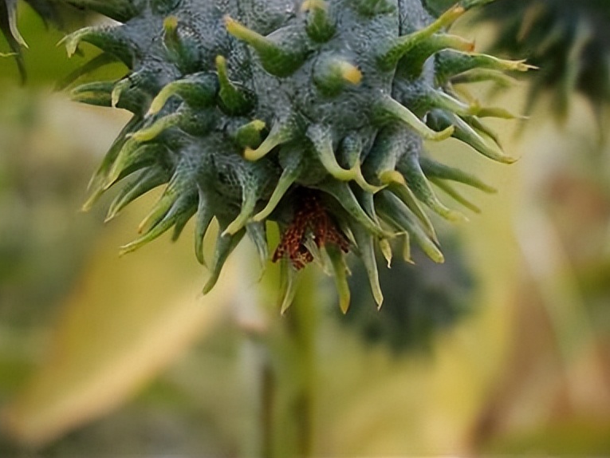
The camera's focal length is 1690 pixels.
Prompt: How far does the camera sit from the blurred seed pod located at 415,302?
Response: about 14.8 cm

Prompt: The spiny castor bean capsule located at 296,61 — depth?
Response: about 9.5 cm

Prompt: Figure out the depth difference between the surface at 559,13 and the closer surface at 269,101
Response: about 2.2 cm

Prompt: Depth of the surface at 393,63 from the viewer?
Response: about 9.6 cm

Prompt: What's the distance to the surface at 23,229 from the camera position?
Response: about 20.4 cm

